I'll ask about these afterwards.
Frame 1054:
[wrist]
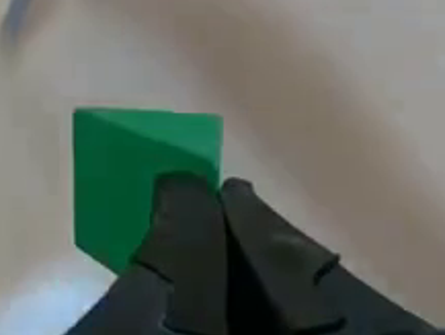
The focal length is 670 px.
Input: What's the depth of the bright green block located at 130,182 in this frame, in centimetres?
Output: I'd say 12.4cm.
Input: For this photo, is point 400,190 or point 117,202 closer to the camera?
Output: It looks like point 117,202 is nearer.
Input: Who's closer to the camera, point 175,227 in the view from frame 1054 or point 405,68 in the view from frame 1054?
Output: Point 175,227 in the view from frame 1054, it seems.
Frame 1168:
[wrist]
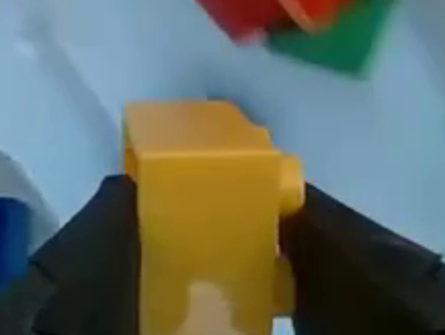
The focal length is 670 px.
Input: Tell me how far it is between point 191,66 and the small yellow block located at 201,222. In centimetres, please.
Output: Straight line: 14.6cm.
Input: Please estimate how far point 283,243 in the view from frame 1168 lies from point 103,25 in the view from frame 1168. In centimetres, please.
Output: Around 15.0cm.
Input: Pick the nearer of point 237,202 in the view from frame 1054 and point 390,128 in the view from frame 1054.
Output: I'd say point 237,202 in the view from frame 1054.
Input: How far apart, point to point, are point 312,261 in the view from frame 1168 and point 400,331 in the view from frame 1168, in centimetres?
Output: Somewhere around 2.4cm.
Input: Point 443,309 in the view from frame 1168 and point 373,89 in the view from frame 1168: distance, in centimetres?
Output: Roughly 17.0cm in a straight line.
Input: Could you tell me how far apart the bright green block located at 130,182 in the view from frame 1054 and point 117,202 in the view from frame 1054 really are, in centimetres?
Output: Best guess: 0.6cm.
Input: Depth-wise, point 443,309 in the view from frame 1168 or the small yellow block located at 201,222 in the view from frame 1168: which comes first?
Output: Point 443,309 in the view from frame 1168, it seems.
